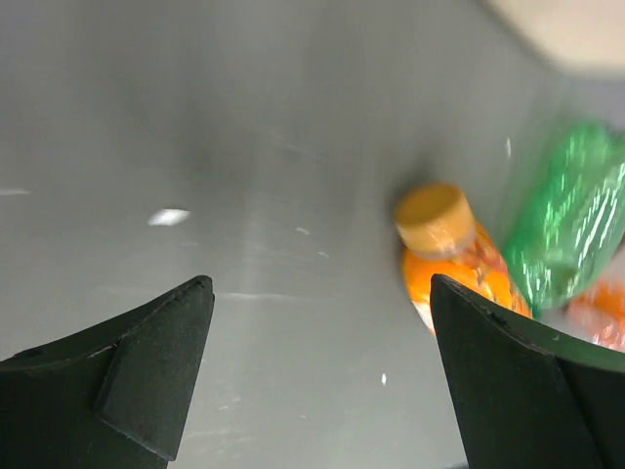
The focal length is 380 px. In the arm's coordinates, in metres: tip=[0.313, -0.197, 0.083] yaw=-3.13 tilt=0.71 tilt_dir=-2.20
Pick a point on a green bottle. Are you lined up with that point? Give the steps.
Green bottle: pixel (569, 229)
Where the gripper would land if it went straight down: (267, 238)
Error right in the image ≈ 0.193 m
Error up in the image ≈ -0.012 m, ignoring height (the point only appears above the landing spot because of the viewpoint)
Image right, in the arm's axes = (cos(yaw), sin(yaw)) = (cos(-3.13), sin(-3.13)) = (-1.000, -0.012)
Image up, in the arm's axes = (-sin(yaw), cos(yaw)) = (0.012, -1.000)
Move = error right × image right + error up × image up = 0.193 × (-1.000, -0.012) + (-0.012) × (0.012, -1.000) = (-0.193, 0.010) m
New position = tip + move = (0.313, -0.197) + (-0.193, 0.010) = (0.120, -0.187) m
Length of the move = √((-0.193)² + 0.010²) = 0.193 m
Lined up (within 0.02 m)? 0.193 ≥ 0.02, so no
